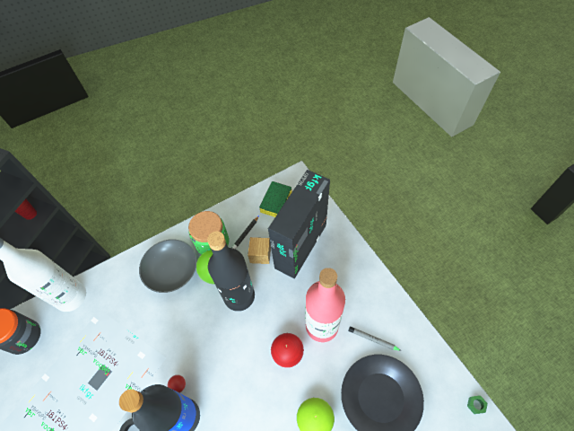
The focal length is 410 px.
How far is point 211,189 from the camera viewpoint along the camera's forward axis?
2216 millimetres

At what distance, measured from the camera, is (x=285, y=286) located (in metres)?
1.00

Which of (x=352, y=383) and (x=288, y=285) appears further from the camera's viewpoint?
(x=288, y=285)

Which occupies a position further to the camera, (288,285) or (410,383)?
(288,285)

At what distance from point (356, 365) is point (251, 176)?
4.932ft

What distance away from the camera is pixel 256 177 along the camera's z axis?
2.24 metres

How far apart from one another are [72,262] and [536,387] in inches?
79.92

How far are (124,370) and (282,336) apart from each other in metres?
0.36

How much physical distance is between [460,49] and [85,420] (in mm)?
2233

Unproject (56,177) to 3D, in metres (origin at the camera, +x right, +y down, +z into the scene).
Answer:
(-1.283, -0.213, 2.296)

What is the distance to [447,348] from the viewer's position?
911 millimetres

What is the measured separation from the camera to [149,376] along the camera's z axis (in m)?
0.91

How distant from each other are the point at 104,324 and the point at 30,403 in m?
0.21

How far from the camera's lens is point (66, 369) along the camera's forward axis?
0.92m

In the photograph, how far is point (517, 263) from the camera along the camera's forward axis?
6.346 ft

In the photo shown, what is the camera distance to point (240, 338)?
93.9 cm

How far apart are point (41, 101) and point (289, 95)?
1484mm

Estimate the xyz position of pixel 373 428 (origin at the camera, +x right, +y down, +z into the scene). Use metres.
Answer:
(0.174, 0.428, 0.828)

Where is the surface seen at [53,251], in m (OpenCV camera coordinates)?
(-0.955, 0.148, 1.683)

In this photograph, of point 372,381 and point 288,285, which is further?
point 288,285

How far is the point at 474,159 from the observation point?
88.49 inches
